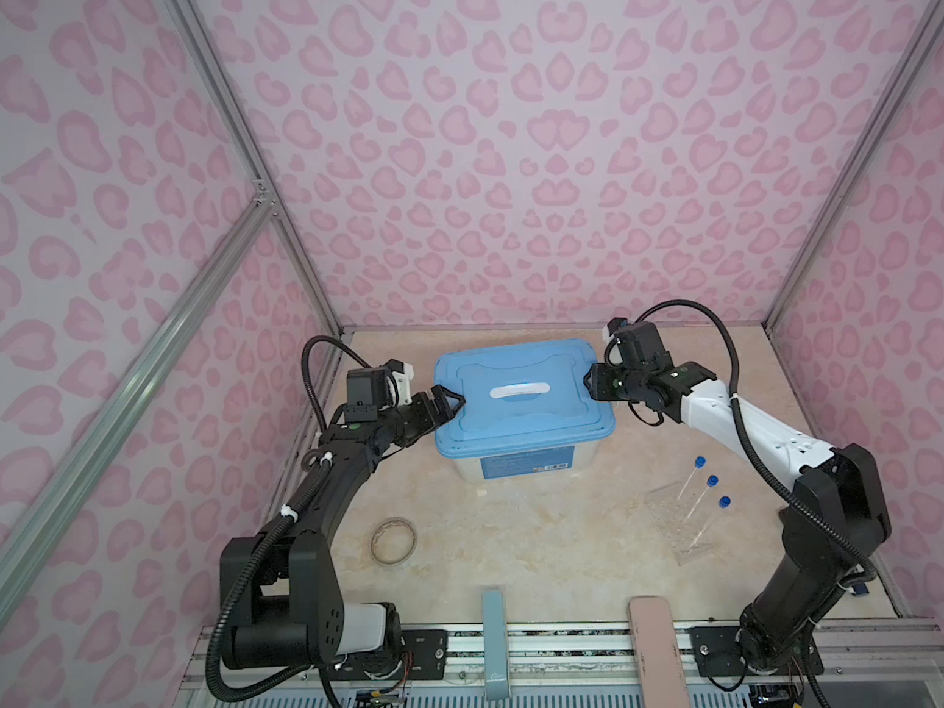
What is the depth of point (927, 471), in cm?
79.8
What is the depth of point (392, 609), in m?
0.692
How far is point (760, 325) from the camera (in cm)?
125.9
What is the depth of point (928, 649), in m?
0.766
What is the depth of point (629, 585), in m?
0.824
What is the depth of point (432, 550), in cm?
86.3
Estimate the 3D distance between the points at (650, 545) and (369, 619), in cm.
51.1
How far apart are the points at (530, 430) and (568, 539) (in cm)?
23.5
